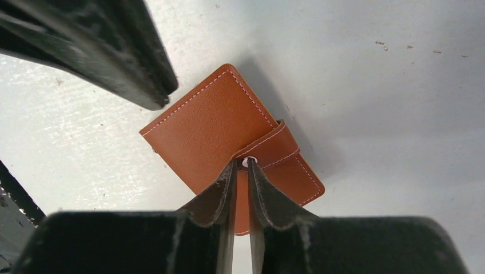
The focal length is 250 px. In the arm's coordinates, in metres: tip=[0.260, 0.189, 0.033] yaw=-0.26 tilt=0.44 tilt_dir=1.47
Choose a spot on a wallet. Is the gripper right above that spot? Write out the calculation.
Wallet: pixel (218, 128)
Where the gripper would land: (244, 146)
Gap right in the image ≈ -0.015 m
Gap up in the image ≈ 0.022 m
Image right, in the arm's axes = (cos(yaw), sin(yaw)) = (cos(-0.26), sin(-0.26)) = (0.966, -0.257)
Image up, in the arm's axes = (-sin(yaw), cos(yaw)) = (0.257, 0.966)
Move = gap right · image right + gap up · image up = -0.015 · (0.966, -0.257) + 0.022 · (0.257, 0.966) = (-0.009, 0.025) m
New position = tip + move = (0.260, 0.189) + (-0.009, 0.025) = (0.251, 0.214) m
Length of the move = √((-0.009)² + 0.025²) = 0.027 m
Lined up (within 0.02 m)? 0.027 ≥ 0.02, so no
